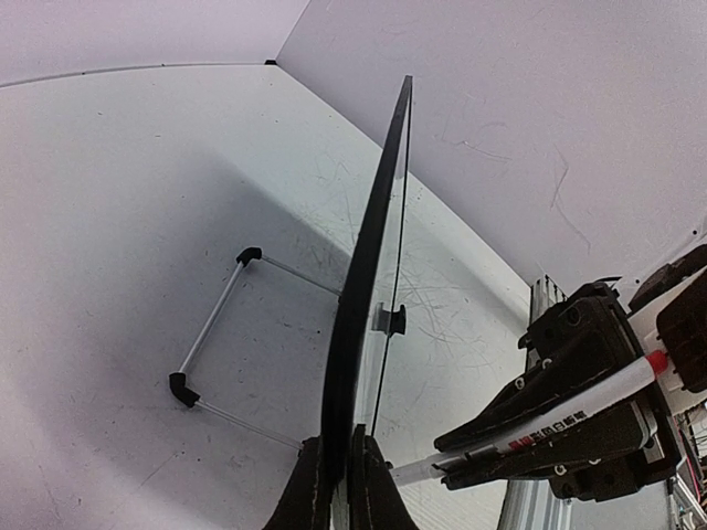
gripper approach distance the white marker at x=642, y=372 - 1.4 cm
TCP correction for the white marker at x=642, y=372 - 11.0 cm to the right, 0.4 cm up
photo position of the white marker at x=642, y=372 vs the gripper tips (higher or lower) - higher
